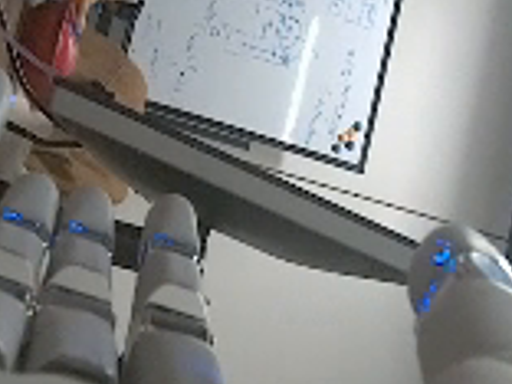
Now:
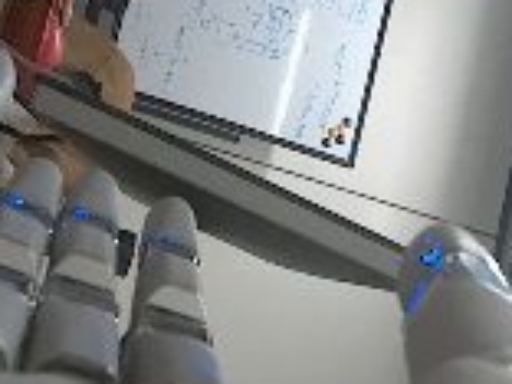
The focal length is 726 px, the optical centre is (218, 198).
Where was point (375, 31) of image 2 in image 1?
[384, 36]
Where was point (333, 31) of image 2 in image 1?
[341, 37]
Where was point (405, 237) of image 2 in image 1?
[417, 234]
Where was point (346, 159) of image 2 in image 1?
[356, 164]
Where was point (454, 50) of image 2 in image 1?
[463, 55]
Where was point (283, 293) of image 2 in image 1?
[296, 298]
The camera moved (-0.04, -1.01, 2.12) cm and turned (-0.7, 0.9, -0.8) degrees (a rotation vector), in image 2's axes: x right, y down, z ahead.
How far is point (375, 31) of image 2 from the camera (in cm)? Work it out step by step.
Same point in image 1: (384, 36)
Lens distortion: small, but non-square pixels can throw off triangulation
Depth: about 215.3 cm
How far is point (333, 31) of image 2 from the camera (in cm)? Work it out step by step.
Same point in image 1: (341, 37)
Lens distortion: small, but non-square pixels can throw off triangulation
Depth: about 212.4 cm
